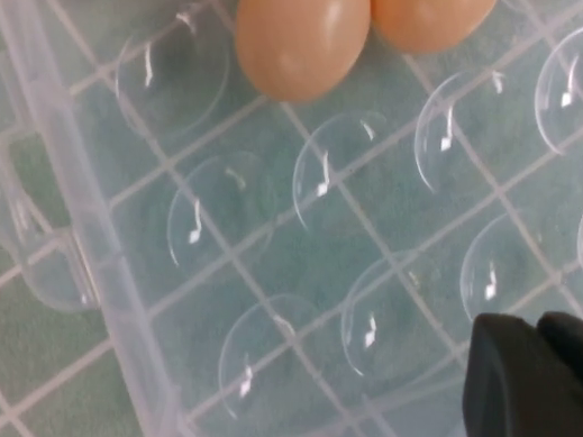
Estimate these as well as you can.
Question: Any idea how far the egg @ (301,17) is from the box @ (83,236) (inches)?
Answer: Close to 4 inches.

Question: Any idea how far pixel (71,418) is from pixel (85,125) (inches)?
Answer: Close to 4 inches.

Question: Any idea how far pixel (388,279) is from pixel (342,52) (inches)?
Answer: Close to 3 inches.

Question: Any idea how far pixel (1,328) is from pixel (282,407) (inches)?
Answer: Close to 4 inches.

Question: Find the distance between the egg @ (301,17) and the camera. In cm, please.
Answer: The egg @ (301,17) sits about 22 centimetres away.

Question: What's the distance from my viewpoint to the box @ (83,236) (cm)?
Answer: It's 26 centimetres away.

